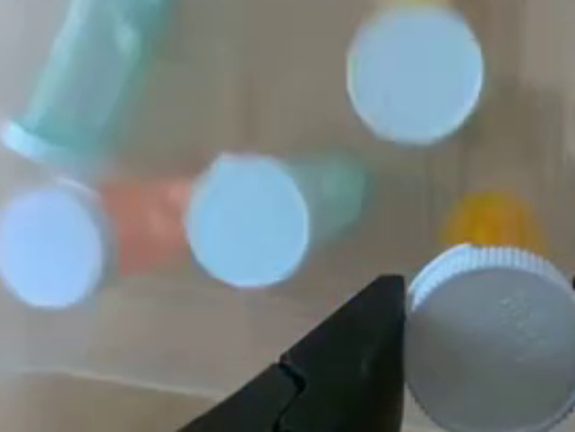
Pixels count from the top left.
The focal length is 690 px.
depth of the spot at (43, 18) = 23.1 cm
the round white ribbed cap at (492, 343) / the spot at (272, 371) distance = 3.2 cm
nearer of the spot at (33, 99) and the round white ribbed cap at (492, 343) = The round white ribbed cap at (492, 343)
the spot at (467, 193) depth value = 19.3 cm
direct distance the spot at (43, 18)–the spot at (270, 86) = 7.6 cm
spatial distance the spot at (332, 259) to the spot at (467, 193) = 4.5 cm
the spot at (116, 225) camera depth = 16.3 cm
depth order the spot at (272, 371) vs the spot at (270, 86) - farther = The spot at (270, 86)
